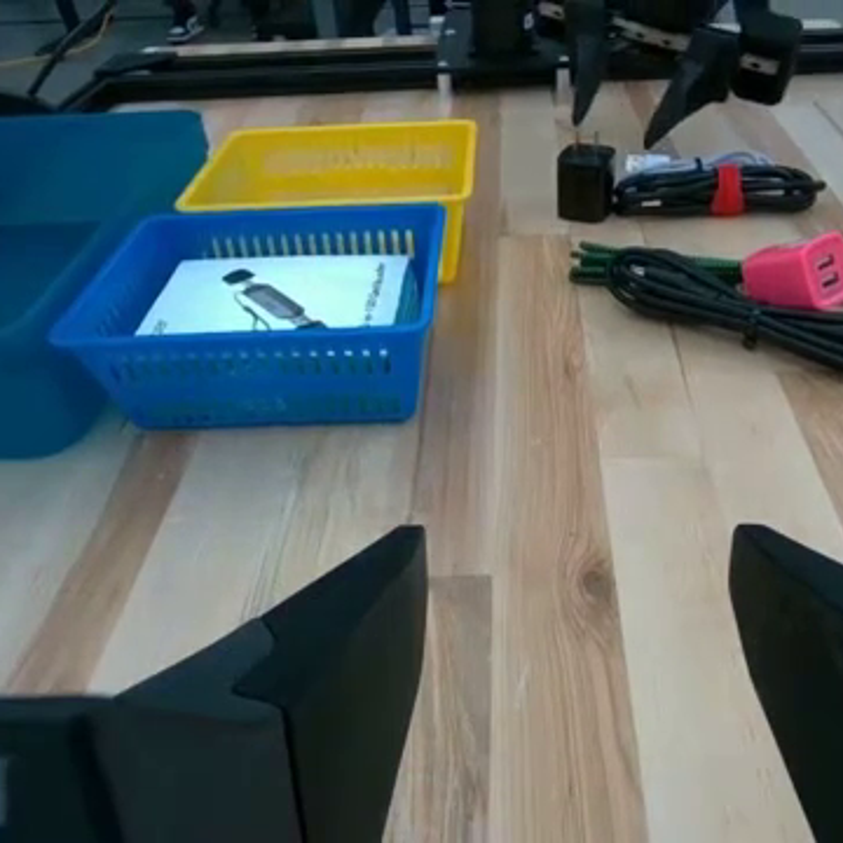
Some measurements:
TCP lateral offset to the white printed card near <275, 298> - 0.125 m left
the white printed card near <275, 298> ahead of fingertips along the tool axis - 0.256 m
